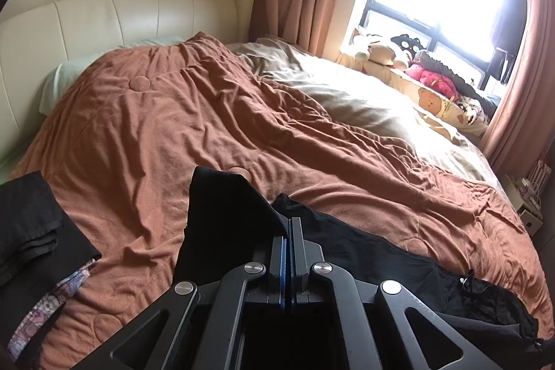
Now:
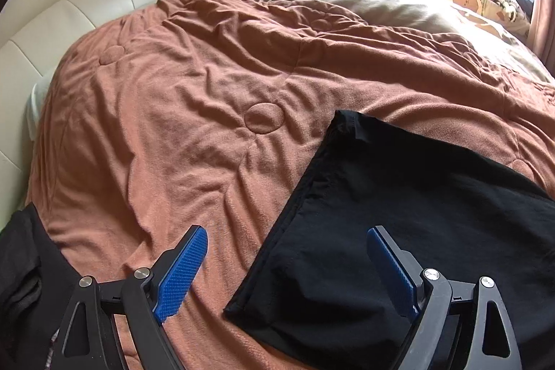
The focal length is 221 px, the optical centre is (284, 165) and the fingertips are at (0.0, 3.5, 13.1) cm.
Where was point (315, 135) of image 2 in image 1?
[269, 198]
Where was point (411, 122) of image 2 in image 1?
[334, 203]
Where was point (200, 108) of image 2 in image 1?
[196, 157]
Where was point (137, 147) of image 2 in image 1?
[147, 169]
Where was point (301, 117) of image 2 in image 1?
[263, 184]
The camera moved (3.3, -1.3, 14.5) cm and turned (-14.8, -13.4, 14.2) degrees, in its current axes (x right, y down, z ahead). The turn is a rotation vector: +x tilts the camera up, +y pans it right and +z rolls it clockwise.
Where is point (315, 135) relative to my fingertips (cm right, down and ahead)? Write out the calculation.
In image 1: (269, 198)
Lens distortion: small
Corrected for the turn = (269, 198) rotated by (14.8, 13.4, -14.2) degrees = (322, 137)
Disparity in x = 322 - 315 = 7 px, too small to triangulate
Depth by eye ≈ 26.7 cm
Right of the camera = (x - centre x) * depth / focal length = (315 - 284) * 26.7 / 221 = 3.7 cm
Down from the camera = (y - centre y) * depth / focal length = (135 - 165) * 26.7 / 221 = -3.6 cm
From the fingertips = (right, down, depth) - fingertips = (3.7, -3.6, 26.7) - (0.0, 3.5, 13.1) = (3.7, -7.1, 13.6) cm
Would the fingertips close on that exact spot? no
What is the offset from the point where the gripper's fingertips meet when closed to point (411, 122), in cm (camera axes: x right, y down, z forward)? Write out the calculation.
In image 1: (334, 203)
Lens distortion: too large to triangulate
Depth by eye ≈ 24.3 cm
Right of the camera ≈ 16.1 cm
Down from the camera ≈ -5.5 cm
From the fingertips = (right, down, depth) - fingertips = (16.1, -5.5, 24.3) - (0.0, 3.5, 13.1) = (16.1, -9.0, 11.2) cm
Would the fingertips close on that exact spot? no
